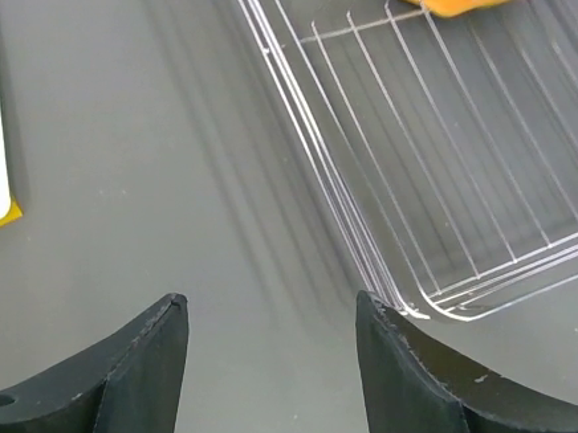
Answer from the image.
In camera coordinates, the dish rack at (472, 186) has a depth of 0.380 m.
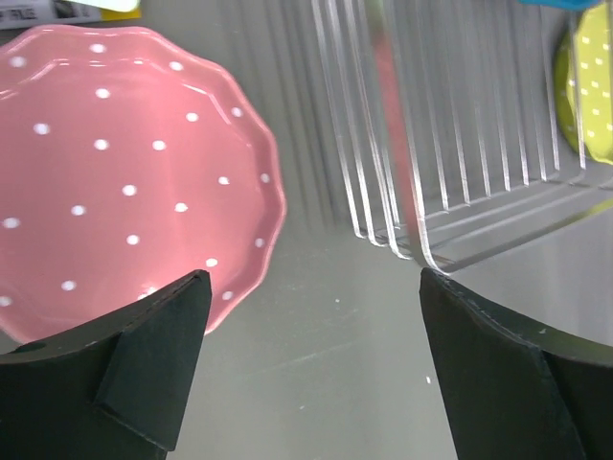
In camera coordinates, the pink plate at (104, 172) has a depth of 0.233 m.
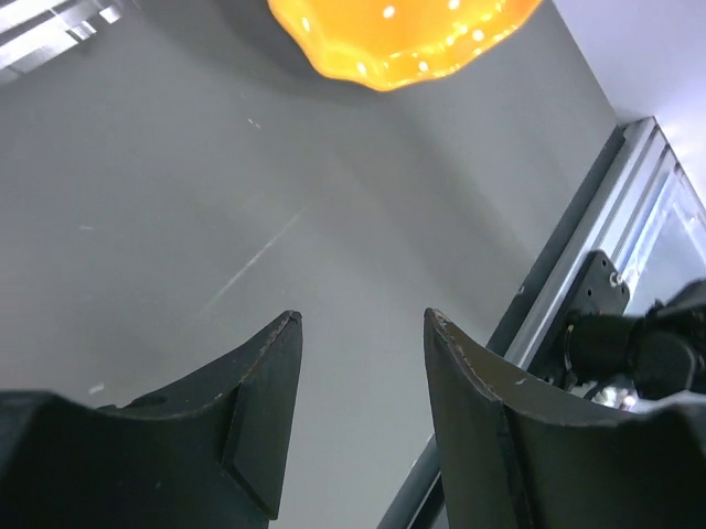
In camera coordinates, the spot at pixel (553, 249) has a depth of 0.403 m.
